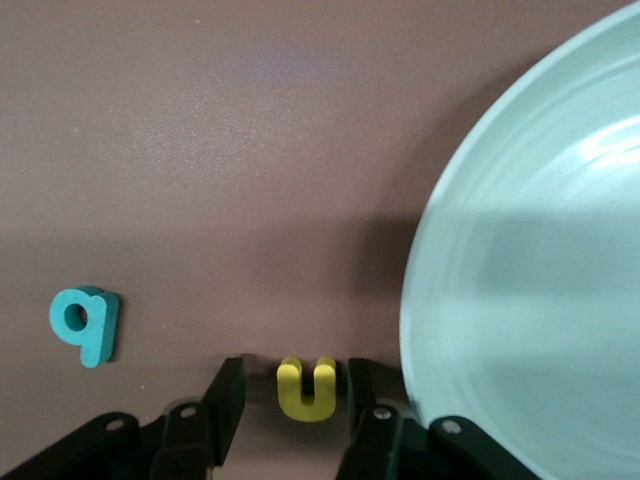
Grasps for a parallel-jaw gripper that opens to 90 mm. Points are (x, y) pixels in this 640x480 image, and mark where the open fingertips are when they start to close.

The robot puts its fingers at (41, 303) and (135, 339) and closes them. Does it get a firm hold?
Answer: Yes

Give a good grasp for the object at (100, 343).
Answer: [[38, 310], [138, 336]]

